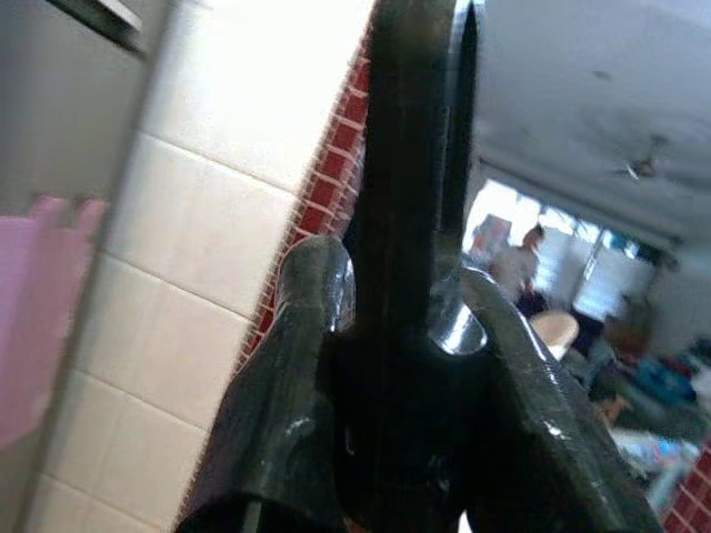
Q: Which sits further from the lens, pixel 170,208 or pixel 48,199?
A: Pixel 170,208
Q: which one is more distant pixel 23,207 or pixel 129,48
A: Pixel 129,48
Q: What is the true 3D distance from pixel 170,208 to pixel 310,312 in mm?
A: Approx. 806 millimeters
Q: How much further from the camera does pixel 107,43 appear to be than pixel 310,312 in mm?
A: Approx. 525 millimeters
